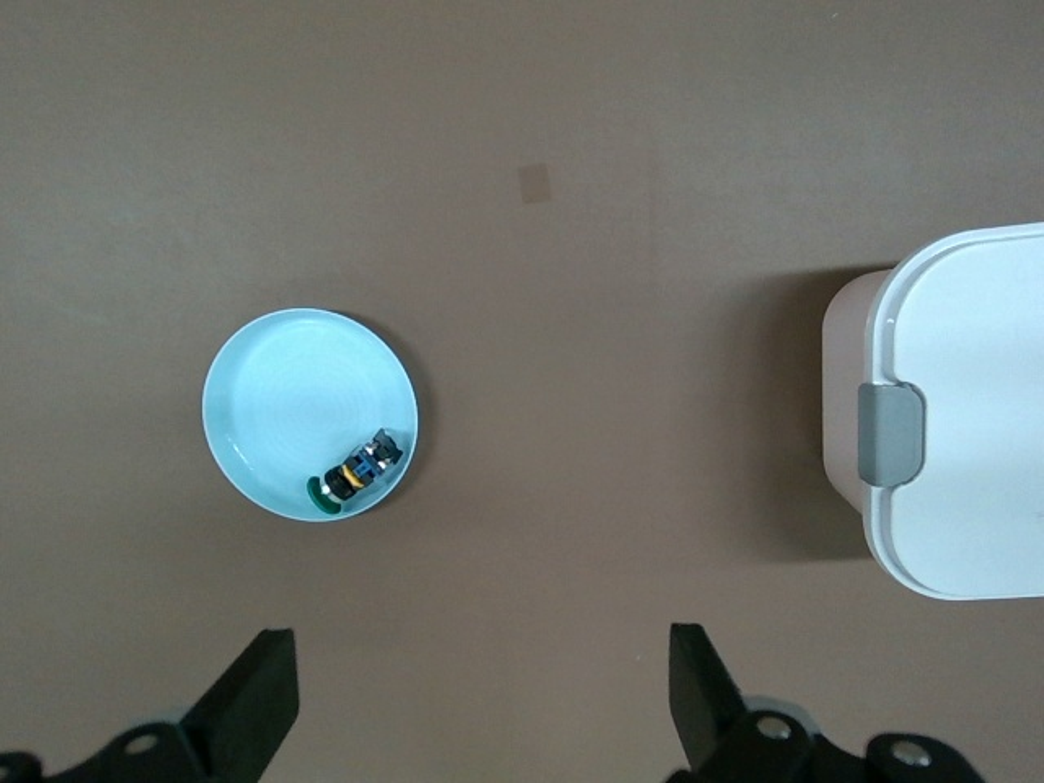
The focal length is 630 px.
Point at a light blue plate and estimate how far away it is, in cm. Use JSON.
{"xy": [302, 387], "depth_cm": 54.7}
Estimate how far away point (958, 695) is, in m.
0.581
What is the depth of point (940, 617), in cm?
56.8
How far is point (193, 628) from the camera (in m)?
0.594
